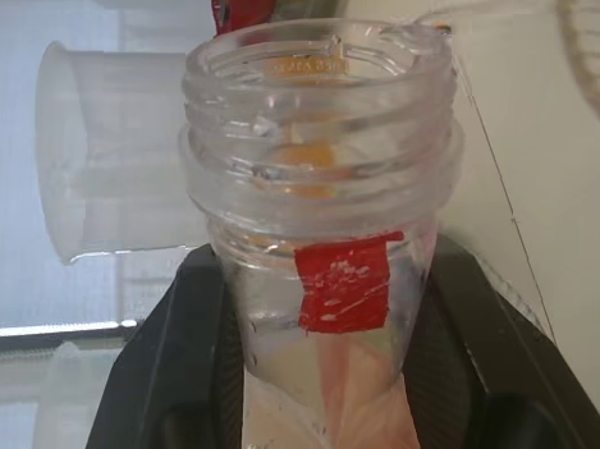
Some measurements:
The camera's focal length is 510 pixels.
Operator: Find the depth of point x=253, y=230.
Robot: roughly 6.5 centimeters
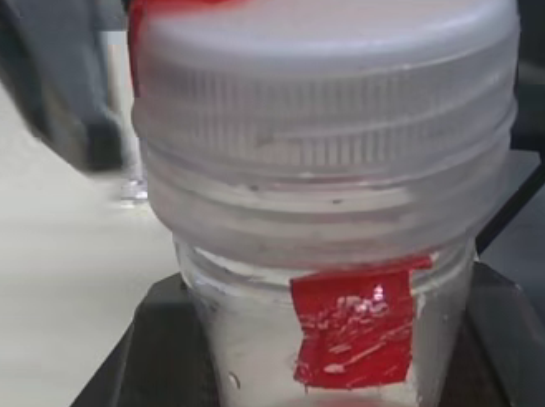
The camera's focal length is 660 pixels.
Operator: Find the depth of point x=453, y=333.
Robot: roughly 6.9 centimeters
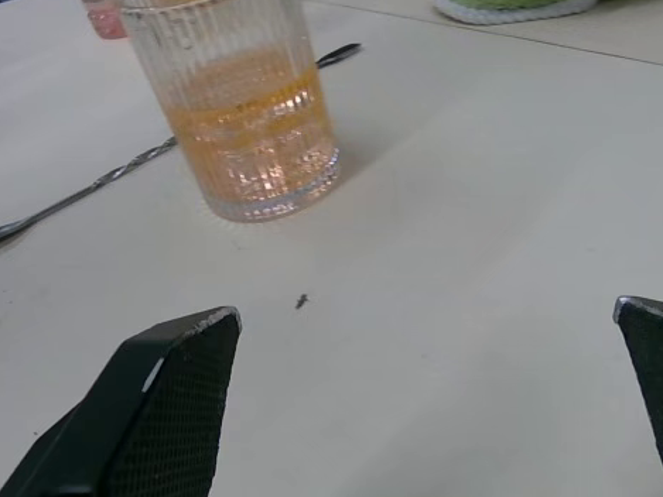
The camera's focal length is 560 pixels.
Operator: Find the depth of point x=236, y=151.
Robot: roughly 23.9 centimeters
